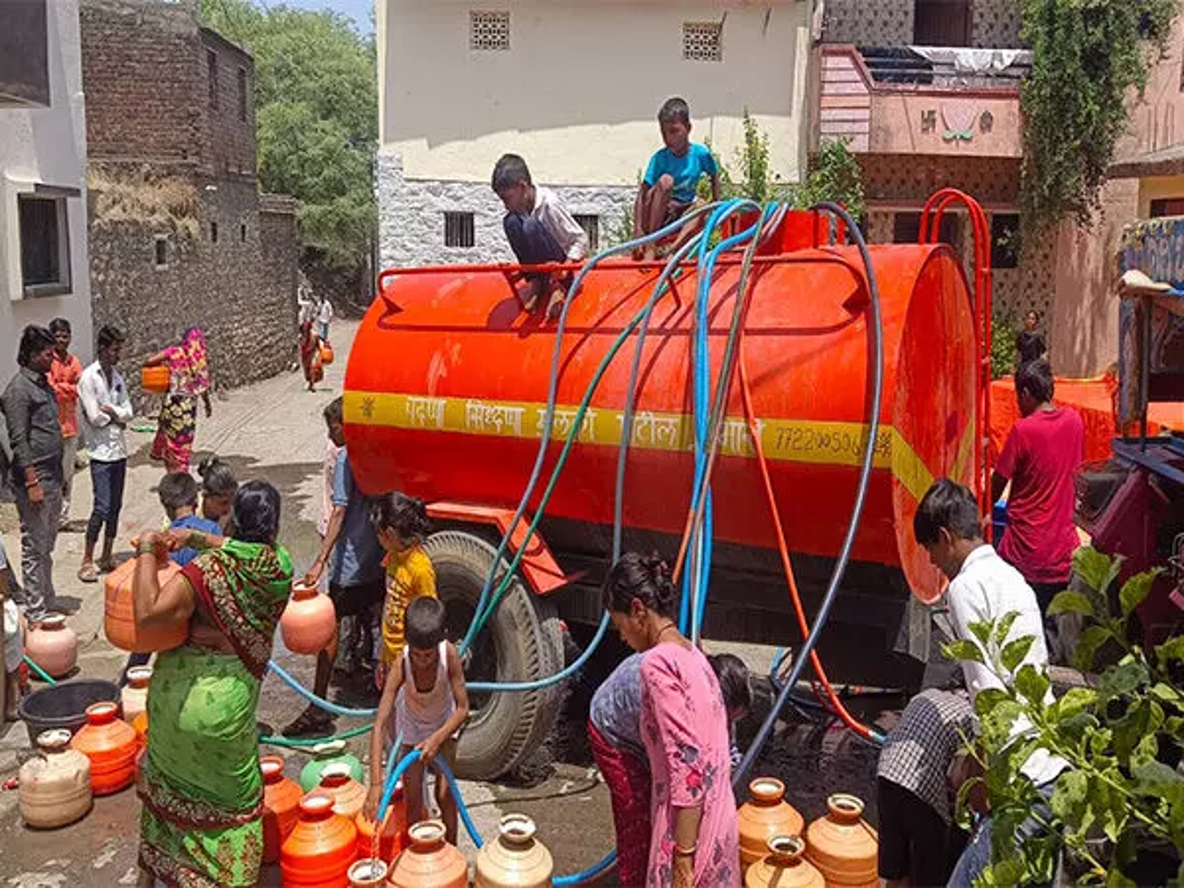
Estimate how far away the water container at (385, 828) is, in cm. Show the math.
Endpoints: (400, 781), (358, 858)
Physical span ≈ 30.4 cm
Span in the image = √((400 − 358)² + (858 − 781)²) = 88 px
Focal length ≈ 1130 px
Distance from the camera = focal length × physical span ÷ span in the image = 1130 × 30.4 ÷ 88 = 390.4 cm
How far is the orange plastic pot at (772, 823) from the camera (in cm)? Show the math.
Endpoints: (760, 776), (760, 859)
Physical span ≈ 28.3 cm
Span in the image = 859 − 776 = 83 px
Distance from the camera = focal length × physical span ÷ span in the image = 1130 × 28.3 ÷ 83 = 385.3 cm
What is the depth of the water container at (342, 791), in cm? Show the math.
Endpoints: (321, 771), (364, 804)
Physical span ≈ 19.8 cm
Span in the image = √((364 − 321)² + (804 − 771)²) = 54 px
Distance from the camera = focal length × physical span ÷ span in the image = 1130 × 19.8 ÷ 54 = 414.3 cm
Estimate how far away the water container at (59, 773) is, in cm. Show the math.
Endpoints: (55, 729), (55, 829)
Physical span ≈ 40.2 cm
Span in the image = 829 − 729 = 100 px
Distance from the camera = focal length × physical span ÷ span in the image = 1130 × 40.2 ÷ 100 = 454.3 cm
